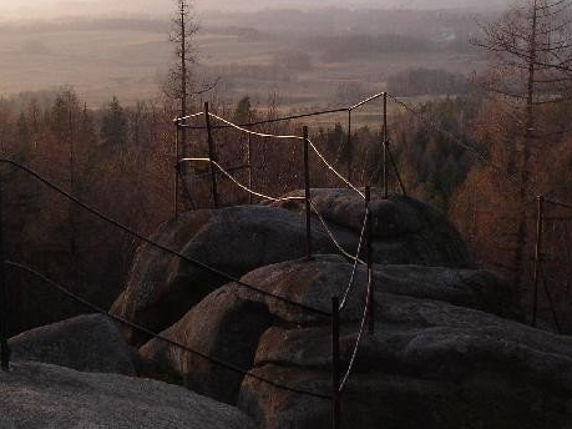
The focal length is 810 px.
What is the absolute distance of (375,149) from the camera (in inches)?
2174

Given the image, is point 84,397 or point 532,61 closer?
point 84,397

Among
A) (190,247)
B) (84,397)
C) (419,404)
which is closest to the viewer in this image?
(84,397)

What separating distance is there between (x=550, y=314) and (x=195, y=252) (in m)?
21.5

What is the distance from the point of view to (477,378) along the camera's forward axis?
8809 millimetres

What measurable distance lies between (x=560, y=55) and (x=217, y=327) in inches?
238

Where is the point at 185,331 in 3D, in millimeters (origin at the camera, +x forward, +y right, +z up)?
(12589, -1578, -1819)

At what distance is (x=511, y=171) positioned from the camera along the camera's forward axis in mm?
28648

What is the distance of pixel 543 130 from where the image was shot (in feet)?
92.2

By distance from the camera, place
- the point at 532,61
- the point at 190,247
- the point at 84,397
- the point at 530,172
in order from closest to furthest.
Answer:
the point at 84,397 → the point at 532,61 → the point at 190,247 → the point at 530,172

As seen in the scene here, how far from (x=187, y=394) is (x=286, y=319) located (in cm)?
392

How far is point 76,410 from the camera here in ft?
17.9

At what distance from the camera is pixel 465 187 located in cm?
4709

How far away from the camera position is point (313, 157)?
4804 cm

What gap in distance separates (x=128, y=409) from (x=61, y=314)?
24432 mm

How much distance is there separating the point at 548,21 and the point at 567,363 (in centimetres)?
1808

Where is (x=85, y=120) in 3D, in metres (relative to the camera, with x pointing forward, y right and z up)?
(56.68, -14.19, 6.66)

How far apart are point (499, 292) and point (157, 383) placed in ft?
22.1

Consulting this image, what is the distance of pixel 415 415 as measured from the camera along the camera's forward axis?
8777mm

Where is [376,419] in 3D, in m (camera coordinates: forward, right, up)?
(8.83, 0.98, -2.22)

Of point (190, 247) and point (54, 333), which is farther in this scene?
point (190, 247)

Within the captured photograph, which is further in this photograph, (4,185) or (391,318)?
(4,185)

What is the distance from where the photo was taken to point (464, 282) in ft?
39.5
